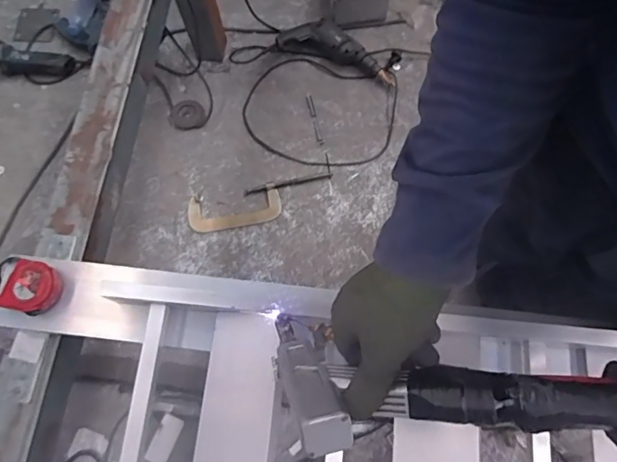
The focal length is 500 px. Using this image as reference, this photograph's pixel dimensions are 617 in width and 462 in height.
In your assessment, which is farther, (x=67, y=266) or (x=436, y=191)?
(x=67, y=266)

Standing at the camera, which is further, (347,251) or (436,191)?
(347,251)

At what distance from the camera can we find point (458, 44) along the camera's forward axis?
33.4 centimetres

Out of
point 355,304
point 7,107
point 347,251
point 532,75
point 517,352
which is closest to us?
point 532,75

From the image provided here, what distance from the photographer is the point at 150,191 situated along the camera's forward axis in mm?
1328

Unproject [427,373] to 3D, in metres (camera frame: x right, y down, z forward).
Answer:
(0.100, 0.119, 0.423)

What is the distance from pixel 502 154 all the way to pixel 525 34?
8.1 cm

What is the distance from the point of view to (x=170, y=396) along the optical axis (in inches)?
45.65

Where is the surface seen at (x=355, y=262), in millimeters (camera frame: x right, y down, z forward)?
(119, 77, 1252)

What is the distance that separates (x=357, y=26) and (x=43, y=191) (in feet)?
3.267

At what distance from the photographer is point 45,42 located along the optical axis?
4.775 ft

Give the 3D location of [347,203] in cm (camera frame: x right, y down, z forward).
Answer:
(10.3, -7.3, 130.0)

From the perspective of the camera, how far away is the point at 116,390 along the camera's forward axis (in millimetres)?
1182

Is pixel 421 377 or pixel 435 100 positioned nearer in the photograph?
pixel 435 100

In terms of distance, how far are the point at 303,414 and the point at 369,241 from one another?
0.890 m

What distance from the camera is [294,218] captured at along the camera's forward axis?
1288mm

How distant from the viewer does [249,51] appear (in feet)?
4.658

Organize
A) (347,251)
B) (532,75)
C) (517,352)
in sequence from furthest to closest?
(347,251) > (517,352) > (532,75)

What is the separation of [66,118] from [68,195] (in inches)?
28.45

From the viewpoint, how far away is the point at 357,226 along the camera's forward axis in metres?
1.282

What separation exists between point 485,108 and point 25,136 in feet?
4.655

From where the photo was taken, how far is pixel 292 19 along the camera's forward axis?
4.807 ft

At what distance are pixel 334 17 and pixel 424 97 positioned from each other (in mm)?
1175
